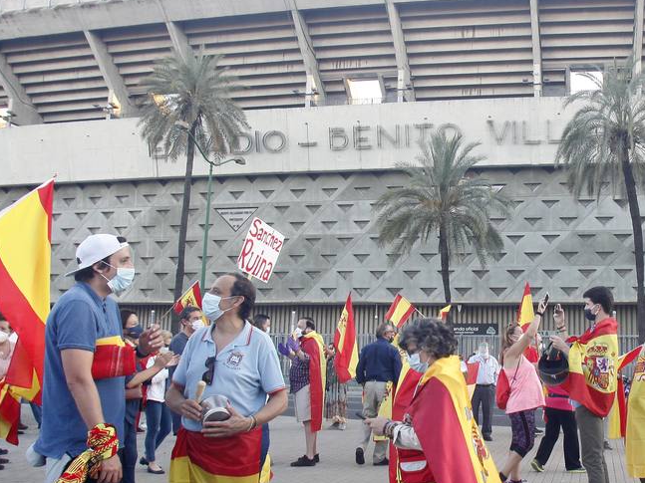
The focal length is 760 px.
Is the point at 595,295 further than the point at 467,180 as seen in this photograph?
No

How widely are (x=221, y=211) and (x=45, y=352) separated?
121 feet

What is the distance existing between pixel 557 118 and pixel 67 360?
33435mm

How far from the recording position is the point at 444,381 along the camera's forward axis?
3.69m

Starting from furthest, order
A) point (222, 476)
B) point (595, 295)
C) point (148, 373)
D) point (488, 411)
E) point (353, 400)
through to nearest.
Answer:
point (353, 400) → point (488, 411) → point (595, 295) → point (148, 373) → point (222, 476)

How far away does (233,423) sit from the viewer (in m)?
4.07

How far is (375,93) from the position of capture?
40.0 metres

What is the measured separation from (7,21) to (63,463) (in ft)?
145

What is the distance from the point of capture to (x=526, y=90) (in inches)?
1493

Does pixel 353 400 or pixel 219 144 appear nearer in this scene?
pixel 353 400

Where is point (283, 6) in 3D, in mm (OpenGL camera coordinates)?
(-1601, 11460, -38911)

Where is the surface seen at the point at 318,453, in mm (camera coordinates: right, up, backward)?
(-21, -3583, -12886)

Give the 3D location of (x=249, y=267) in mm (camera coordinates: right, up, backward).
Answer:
(-958, -381, -11232)

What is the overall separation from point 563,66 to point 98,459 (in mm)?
37077

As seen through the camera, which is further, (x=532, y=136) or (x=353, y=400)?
(x=532, y=136)

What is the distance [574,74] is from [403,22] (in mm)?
8901

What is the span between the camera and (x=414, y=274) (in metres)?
36.8

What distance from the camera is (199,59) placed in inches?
1297

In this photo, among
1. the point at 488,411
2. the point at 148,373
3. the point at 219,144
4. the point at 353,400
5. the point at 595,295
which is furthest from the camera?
the point at 219,144

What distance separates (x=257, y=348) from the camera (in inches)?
179

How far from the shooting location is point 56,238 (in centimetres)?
4401

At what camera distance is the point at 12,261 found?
4452 millimetres

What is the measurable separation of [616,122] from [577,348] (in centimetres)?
2259
